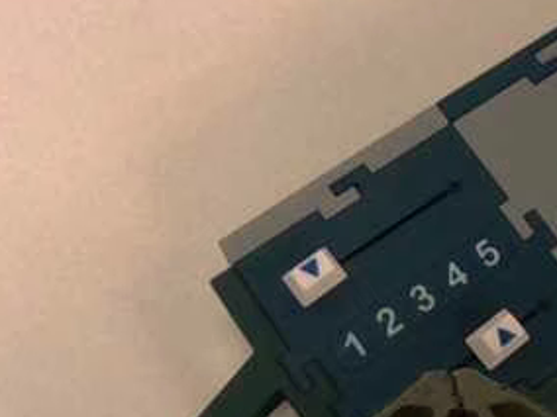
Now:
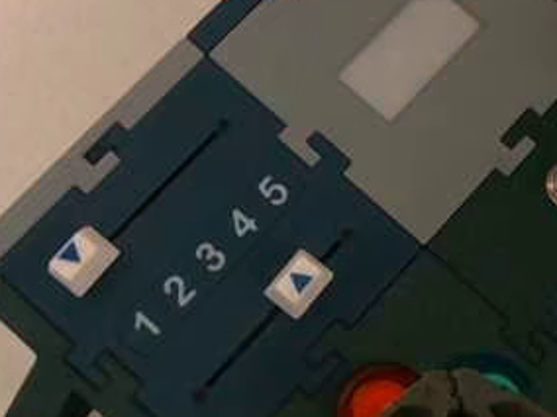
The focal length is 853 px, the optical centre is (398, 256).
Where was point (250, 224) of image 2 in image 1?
[462, 277]
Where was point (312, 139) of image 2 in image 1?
[529, 216]
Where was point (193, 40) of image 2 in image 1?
[441, 108]
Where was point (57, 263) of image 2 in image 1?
[297, 273]
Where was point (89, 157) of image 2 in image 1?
[333, 188]
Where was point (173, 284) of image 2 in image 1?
[385, 315]
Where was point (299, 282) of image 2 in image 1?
[503, 337]
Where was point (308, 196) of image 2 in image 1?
[517, 264]
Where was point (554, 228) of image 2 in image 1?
out of view
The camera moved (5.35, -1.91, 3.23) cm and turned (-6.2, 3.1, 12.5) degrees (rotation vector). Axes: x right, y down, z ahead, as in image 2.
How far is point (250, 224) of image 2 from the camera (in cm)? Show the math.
Same point in image 1: (462, 277)
Lens distortion: small
With the camera's turn undone = (462, 277) rotated by (6.2, -3.1, -12.5) degrees = (409, 176)
Disparity in x = 409 - 250 = 159 px
Pixels from centre = 409 - 398 = 11 px
Depth = (focal length * move right - pixels from centre * move ahead) / disparity = (853 * 5.35 - 11 * 3.23) / 159 = (4563.55 - 35.53) / 159 = 4528.02 / 159 = 28.5 cm
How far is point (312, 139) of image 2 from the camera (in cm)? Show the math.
Same point in image 1: (529, 216)
Lens distortion: small
With the camera's turn undone = (529, 216) rotated by (6.2, -3.1, -12.5) degrees = (462, 101)
Disparity in x = 462 - 312 = 150 px
Pixels from centre = 462 - 398 = 64 px
Depth = (focal length * move right - pixels from centre * move ahead) / disparity = (853 * 5.35 - 64 * 3.23) / 150 = (4563.55 - 206.72) / 150 = 4356.83 / 150 = 29.0 cm
